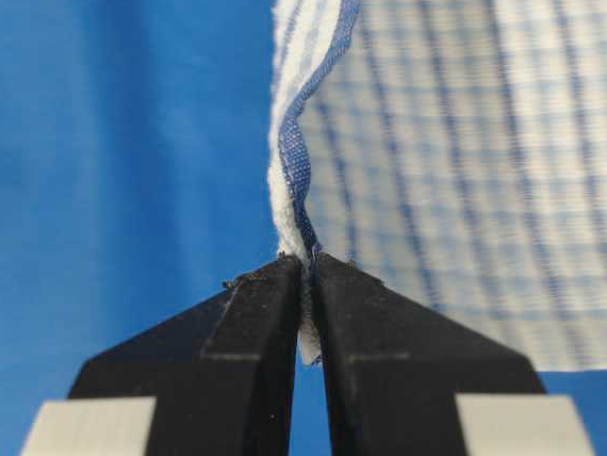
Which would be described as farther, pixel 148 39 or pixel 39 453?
pixel 148 39

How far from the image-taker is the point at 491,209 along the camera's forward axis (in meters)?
0.235

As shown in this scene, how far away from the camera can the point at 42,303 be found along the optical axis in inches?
9.67

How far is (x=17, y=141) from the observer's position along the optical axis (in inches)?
10.05

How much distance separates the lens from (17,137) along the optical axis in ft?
0.838

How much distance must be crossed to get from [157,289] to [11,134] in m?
0.081

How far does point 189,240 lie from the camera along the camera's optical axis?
0.240m

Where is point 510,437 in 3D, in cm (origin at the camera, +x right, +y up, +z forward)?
(2.1, -2.1, 6.8)

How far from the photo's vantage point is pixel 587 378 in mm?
236

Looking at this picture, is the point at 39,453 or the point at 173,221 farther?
the point at 173,221

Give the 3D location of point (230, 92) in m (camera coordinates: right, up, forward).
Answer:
(-0.026, 0.048, 0.246)

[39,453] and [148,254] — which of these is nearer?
[39,453]

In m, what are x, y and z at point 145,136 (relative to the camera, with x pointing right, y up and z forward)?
(-0.056, 0.032, 0.245)

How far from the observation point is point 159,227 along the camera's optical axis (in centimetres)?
24.2

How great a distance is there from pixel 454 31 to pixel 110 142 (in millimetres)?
125

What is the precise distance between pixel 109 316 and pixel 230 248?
48 millimetres

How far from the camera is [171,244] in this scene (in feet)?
0.788

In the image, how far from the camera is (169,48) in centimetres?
24.8

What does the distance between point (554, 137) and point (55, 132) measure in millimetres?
176

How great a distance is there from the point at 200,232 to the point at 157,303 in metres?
0.028

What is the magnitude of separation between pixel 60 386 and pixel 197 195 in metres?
0.081
